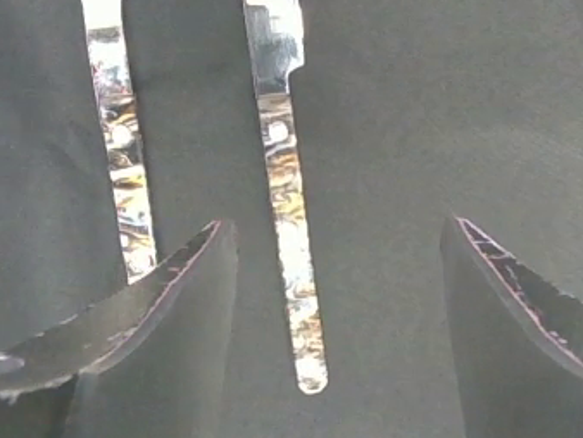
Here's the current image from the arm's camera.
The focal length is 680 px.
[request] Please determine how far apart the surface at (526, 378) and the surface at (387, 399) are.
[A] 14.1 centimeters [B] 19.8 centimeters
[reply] [B] 19.8 centimeters
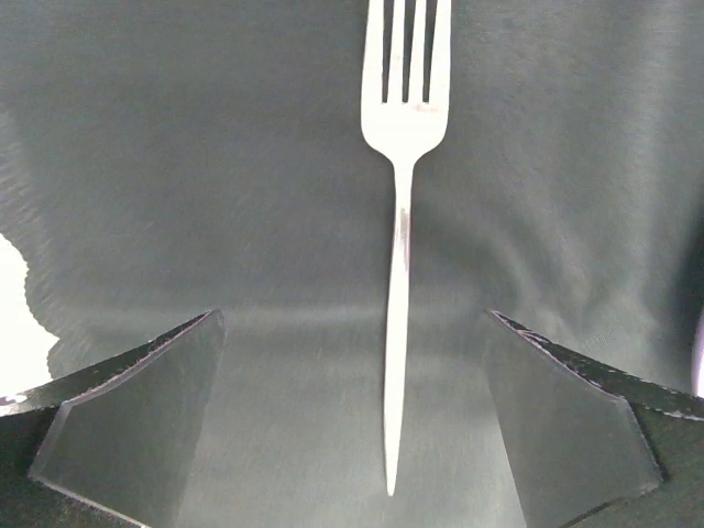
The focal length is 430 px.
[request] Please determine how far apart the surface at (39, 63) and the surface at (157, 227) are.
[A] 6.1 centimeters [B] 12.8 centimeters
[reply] [A] 6.1 centimeters
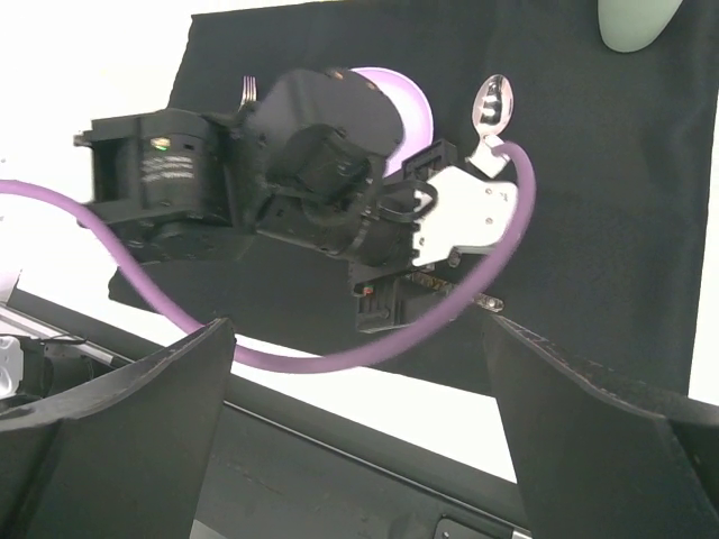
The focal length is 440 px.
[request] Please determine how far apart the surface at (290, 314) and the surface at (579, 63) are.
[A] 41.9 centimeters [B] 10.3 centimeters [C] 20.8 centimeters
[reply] [A] 41.9 centimeters
